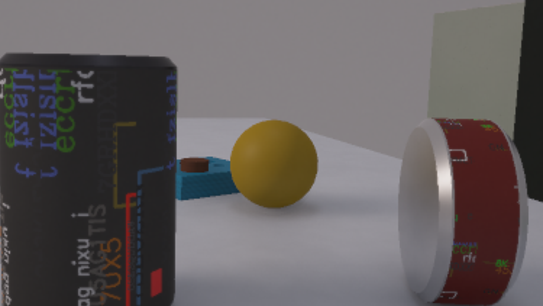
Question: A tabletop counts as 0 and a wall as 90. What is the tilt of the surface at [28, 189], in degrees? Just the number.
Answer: 90

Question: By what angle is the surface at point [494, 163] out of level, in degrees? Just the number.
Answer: 49

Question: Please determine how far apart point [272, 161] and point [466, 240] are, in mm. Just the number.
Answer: 198

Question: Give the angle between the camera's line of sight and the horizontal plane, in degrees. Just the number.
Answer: 8

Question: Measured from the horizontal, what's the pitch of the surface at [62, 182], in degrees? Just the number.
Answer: 90

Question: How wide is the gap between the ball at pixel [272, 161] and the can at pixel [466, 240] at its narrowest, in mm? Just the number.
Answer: 114

